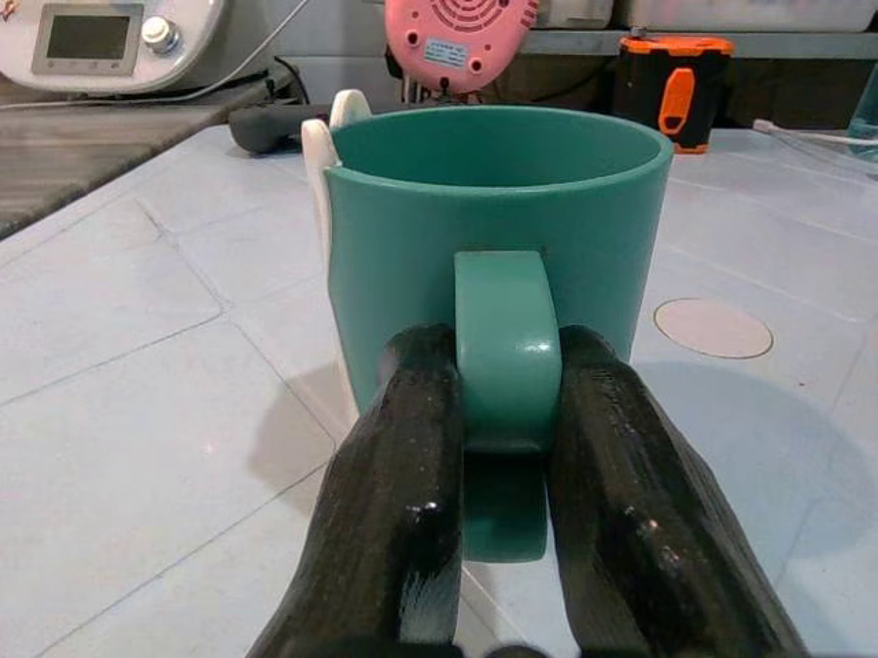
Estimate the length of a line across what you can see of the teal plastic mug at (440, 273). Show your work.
Physical span ≈ 7.1 cm
Opposite edges: (328, 264), (642, 290)
Apparent span = √((642 − 328)² + (290 − 264)²) = 315 px
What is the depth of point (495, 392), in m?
0.075
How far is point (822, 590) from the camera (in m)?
0.142
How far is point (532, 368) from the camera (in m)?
0.074
